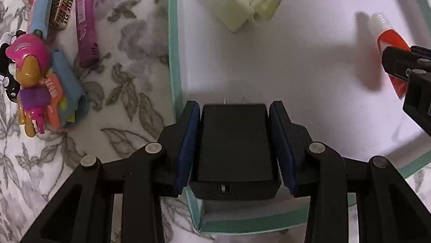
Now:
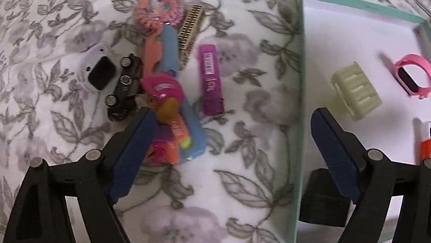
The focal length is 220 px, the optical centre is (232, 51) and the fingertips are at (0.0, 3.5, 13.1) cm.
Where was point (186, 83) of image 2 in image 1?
[68, 40]
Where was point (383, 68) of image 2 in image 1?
out of view
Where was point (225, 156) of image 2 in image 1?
[107, 109]
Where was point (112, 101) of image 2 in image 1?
[6, 82]
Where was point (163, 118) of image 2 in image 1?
[26, 80]
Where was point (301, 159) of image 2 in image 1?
[174, 92]
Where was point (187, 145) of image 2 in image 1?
[65, 106]
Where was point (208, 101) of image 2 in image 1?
[81, 51]
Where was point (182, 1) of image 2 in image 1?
out of view
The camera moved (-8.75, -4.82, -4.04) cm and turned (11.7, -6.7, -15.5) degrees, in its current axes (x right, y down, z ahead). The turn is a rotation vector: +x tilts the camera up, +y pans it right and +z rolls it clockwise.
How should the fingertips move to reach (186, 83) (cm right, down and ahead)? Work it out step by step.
Match in image 1: (68, 40)
Lens distortion: too large to triangulate
Estimated depth ≈ 23.4 cm
Right of the camera = (x − centre x) × depth / focal length = (186 − 232) × 23.4 / 220 = -4.9 cm
Down from the camera = (y − centre y) × depth / focal length = (83 − 51) × 23.4 / 220 = 3.4 cm
Offset = (right, down, depth) − fingertips = (-4.9, 3.4, 23.4) − (0.0, 3.5, 13.1) = (-4.9, -0.1, 10.3) cm
Would the fingertips close on that exact spot? no
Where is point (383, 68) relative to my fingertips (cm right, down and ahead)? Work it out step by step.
Match in image 1: out of view, so can't triangulate
Estimated depth ≈ 23.7 cm
Right of the camera ≈ 19.8 cm
Down from the camera ≈ 2.2 cm
Offset = (right, down, depth) − fingertips = (19.8, 2.2, 23.7) − (0.0, 3.5, 13.1) = (19.8, -1.3, 10.6) cm
Would the fingertips close on that exact spot? no
